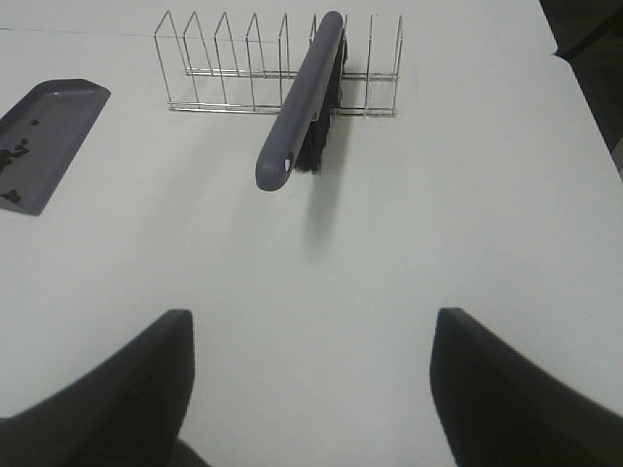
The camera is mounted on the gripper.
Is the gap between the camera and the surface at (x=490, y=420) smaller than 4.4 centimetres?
Nope.
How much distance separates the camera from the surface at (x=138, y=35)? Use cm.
Approx. 75.9 centimetres.
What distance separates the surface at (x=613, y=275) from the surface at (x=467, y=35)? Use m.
Approx. 0.438 metres.
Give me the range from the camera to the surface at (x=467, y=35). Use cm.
Approx. 75.6 centimetres.
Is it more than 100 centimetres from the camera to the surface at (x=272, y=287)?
Nope.
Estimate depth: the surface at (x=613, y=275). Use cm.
Approx. 48.2 centimetres.
